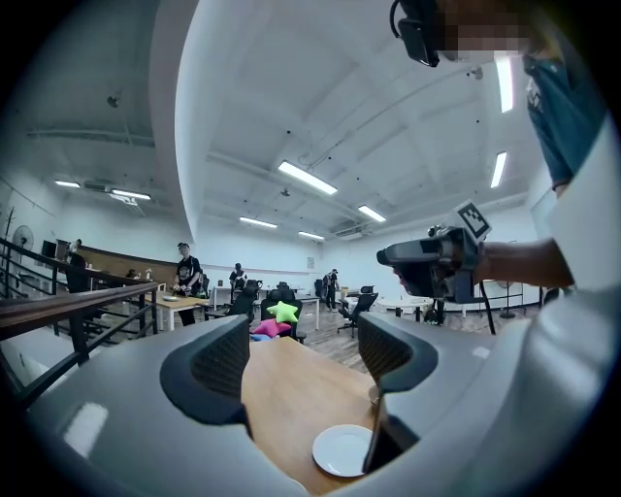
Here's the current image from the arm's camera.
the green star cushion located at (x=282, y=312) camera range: 1.55 meters
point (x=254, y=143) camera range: 2.55 meters
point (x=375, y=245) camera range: 5.52 meters
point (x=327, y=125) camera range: 2.21 meters
